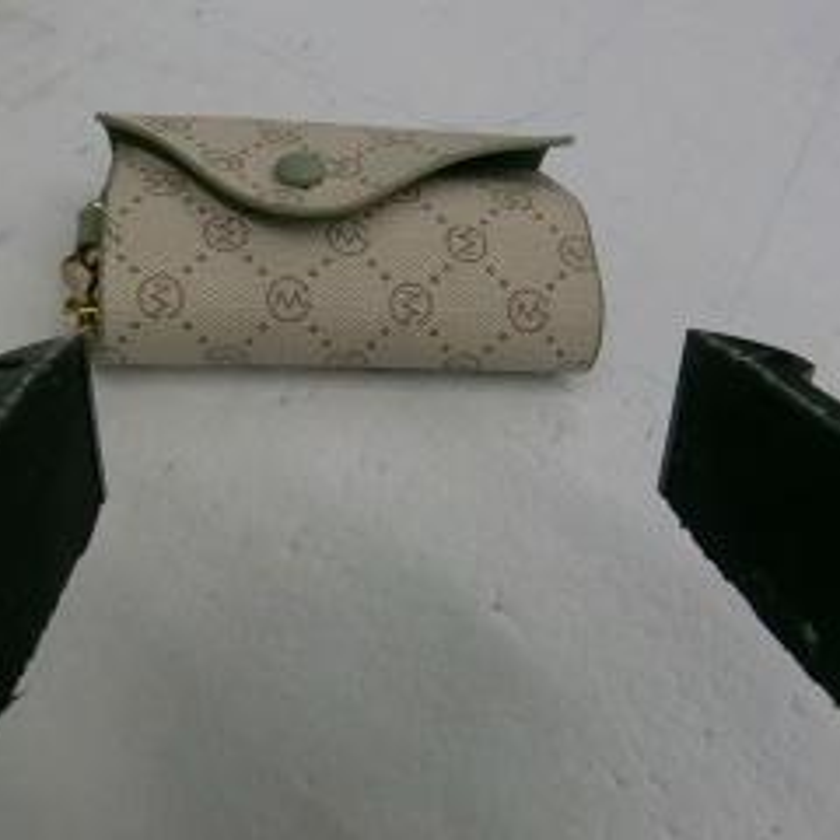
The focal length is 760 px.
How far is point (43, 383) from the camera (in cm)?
9.0
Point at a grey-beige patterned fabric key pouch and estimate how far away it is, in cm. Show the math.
Pixel: (299, 243)
Endpoints: (79, 237), (593, 249)
Span in pixels = sqrt((593 - 79)**2 + (249 - 237)**2) = 514 px
Actual span ~ 10.6 cm
Depth = focal length * actual span / span in pixels = 760 * 10.6 / 514 = 15.7 cm
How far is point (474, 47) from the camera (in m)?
0.25
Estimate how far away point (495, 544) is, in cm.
14.2
